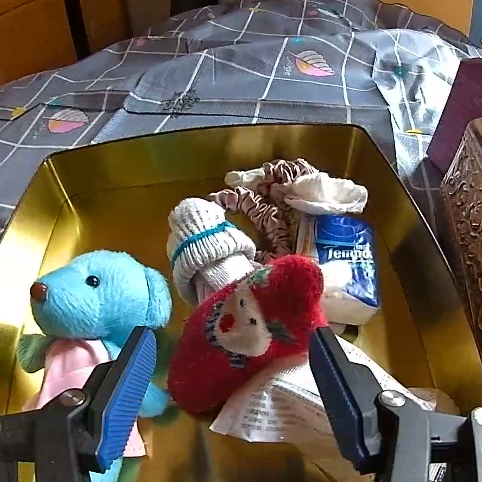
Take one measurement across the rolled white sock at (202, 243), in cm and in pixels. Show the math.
Real span ≈ 4.5 cm
Edge pixels: (170, 263), (234, 225)
Apparent span = √((234 - 170)² + (263 - 225)²) = 74 px
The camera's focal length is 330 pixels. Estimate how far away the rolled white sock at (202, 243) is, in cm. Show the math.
Depth = focal length × real span / apparent span = 330 × 4.5 / 74 = 20.1 cm
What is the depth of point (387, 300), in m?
0.21
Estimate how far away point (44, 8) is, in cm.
72.7
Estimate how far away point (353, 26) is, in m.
0.57
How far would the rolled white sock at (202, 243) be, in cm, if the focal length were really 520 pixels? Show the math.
Depth = focal length × real span / apparent span = 520 × 4.5 / 74 = 31.6 cm
